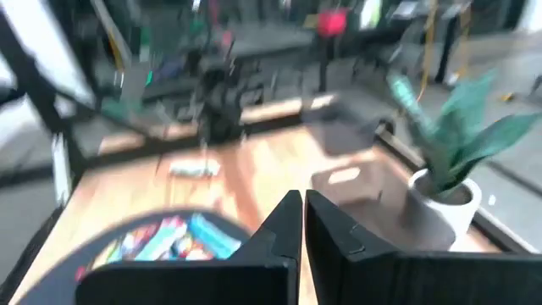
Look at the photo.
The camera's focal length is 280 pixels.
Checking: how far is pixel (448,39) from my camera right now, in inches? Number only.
112.5

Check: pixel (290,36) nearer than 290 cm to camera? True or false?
True

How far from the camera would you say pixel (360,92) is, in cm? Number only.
308.6

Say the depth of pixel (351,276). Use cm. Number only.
5.5

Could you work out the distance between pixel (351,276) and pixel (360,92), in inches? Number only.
128.1

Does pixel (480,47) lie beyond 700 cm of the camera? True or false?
False

